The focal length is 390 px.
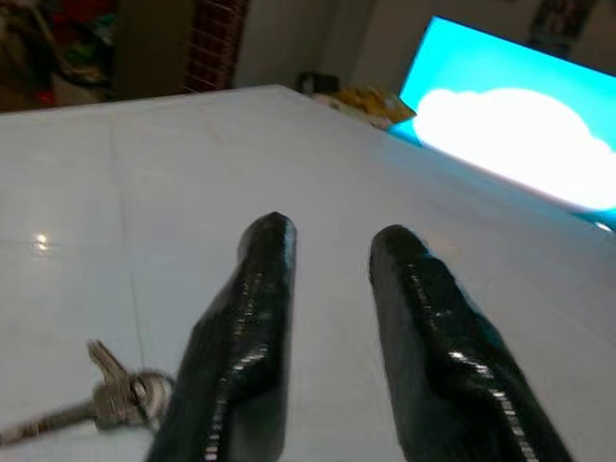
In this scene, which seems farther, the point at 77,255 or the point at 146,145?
the point at 146,145

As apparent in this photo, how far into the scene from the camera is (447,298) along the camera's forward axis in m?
0.067

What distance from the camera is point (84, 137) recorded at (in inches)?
13.95

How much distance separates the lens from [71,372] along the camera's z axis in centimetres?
16.6

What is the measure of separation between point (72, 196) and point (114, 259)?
0.244 feet

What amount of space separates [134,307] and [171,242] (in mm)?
64

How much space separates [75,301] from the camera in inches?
7.77

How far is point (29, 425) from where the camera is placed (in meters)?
0.146

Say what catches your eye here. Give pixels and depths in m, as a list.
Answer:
- keys (107,398): 0.160 m

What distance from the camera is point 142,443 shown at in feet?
0.496

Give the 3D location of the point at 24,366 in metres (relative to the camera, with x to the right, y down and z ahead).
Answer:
(-0.116, 0.058, 0.163)

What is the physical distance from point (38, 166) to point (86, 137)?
7.2 cm

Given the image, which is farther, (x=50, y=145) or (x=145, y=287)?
(x=50, y=145)

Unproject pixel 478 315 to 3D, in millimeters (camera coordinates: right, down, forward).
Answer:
(29, 15, 66)

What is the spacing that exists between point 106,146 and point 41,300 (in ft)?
0.647

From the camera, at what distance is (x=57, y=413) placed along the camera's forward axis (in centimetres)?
15.1

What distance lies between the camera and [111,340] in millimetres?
185

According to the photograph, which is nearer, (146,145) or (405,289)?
(405,289)
